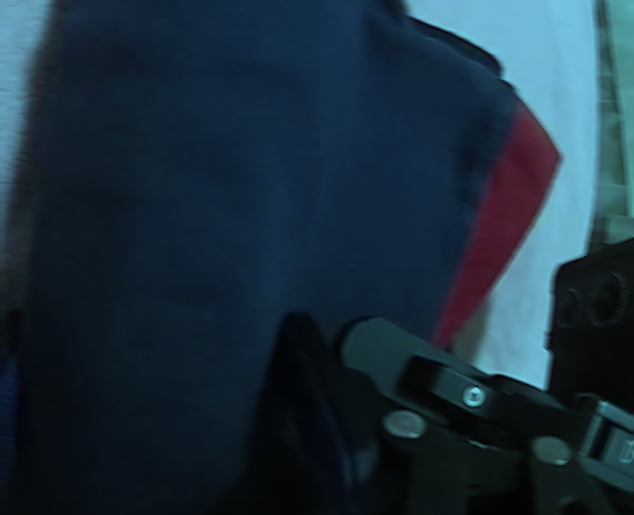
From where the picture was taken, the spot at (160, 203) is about 4.0 in away.
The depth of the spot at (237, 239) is 4.3 in.
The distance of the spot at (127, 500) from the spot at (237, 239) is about 2.3 in.
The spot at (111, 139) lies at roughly 4.1 in from the camera.
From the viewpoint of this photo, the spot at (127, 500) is 3.8 in away.
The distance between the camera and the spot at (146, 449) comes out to 3.8 in.
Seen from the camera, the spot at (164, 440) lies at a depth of 3.9 in.
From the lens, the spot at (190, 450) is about 4.0 in away.
